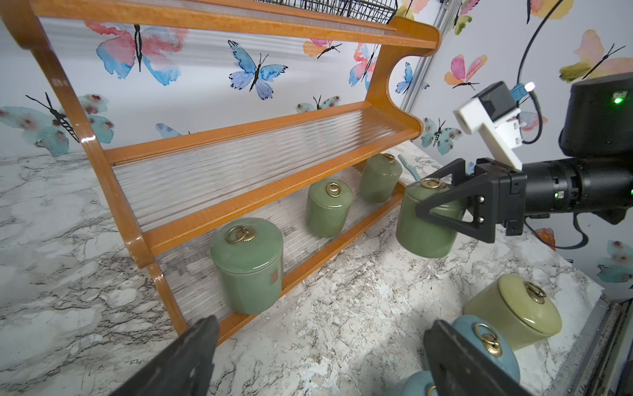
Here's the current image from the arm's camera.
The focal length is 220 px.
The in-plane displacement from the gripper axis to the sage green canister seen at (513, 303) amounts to 10.0 inches right and 6.1 inches down.
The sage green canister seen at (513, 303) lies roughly 13.0 inches from the fingertips.
